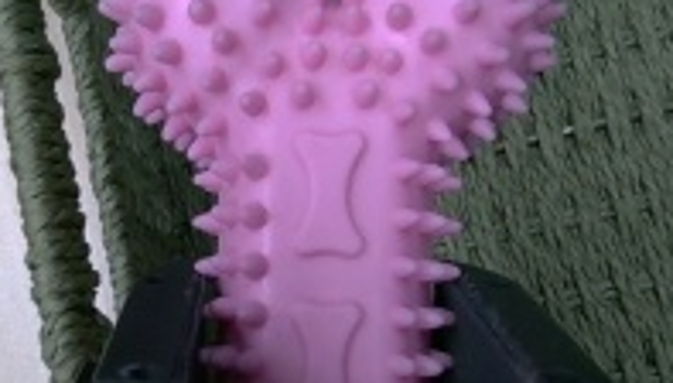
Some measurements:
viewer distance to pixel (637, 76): 9.7 inches
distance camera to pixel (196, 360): 2.9 inches
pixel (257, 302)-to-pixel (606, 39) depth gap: 6.7 inches
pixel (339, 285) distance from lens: 3.0 inches
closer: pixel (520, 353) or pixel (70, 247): pixel (520, 353)
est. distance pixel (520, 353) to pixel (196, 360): 1.3 inches
